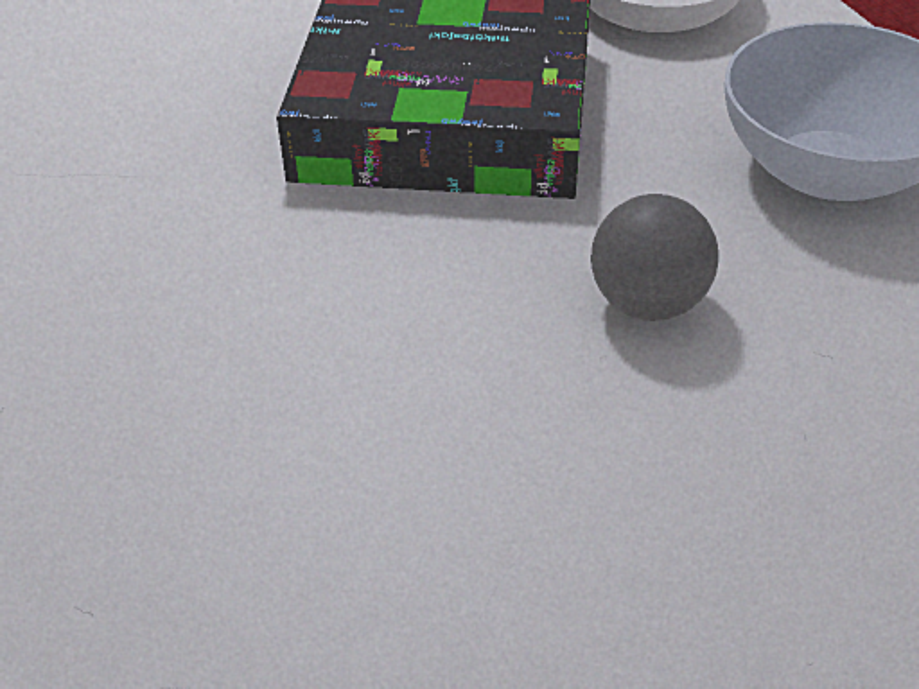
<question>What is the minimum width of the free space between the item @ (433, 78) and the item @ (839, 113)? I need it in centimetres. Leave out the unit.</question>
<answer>7</answer>
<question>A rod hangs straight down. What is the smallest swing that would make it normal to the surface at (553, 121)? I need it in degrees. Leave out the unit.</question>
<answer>1</answer>
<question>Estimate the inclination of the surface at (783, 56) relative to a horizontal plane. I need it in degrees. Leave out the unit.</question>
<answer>69</answer>
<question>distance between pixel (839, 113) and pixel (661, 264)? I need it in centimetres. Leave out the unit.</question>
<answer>20</answer>
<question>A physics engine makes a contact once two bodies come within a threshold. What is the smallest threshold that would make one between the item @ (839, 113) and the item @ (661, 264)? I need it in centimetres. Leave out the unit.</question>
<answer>6</answer>
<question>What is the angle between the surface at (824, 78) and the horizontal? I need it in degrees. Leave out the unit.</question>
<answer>54</answer>
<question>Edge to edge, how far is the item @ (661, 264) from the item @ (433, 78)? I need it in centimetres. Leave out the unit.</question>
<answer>5</answer>
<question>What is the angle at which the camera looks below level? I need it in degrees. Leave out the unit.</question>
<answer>45</answer>
